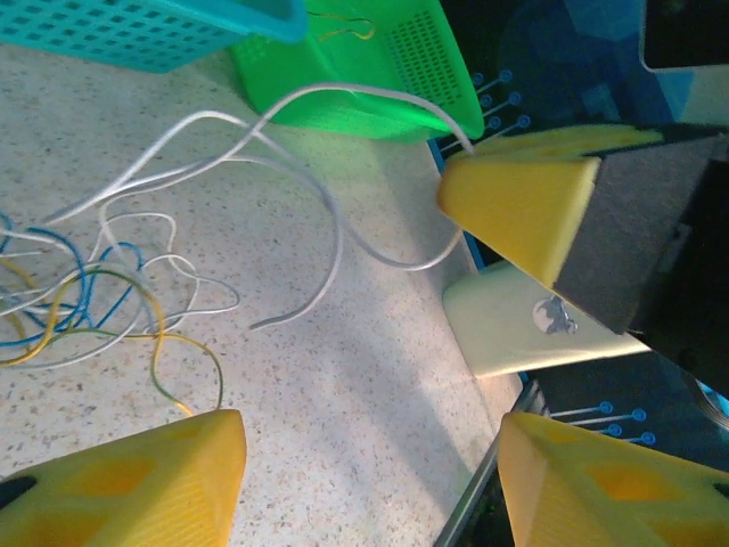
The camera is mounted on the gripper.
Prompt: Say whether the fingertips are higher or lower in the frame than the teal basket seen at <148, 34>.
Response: lower

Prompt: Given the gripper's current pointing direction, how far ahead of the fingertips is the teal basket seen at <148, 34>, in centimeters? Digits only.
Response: 20.6

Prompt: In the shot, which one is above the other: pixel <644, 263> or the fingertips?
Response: pixel <644, 263>

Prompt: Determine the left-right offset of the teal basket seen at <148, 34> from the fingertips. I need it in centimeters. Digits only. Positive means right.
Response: -12.4

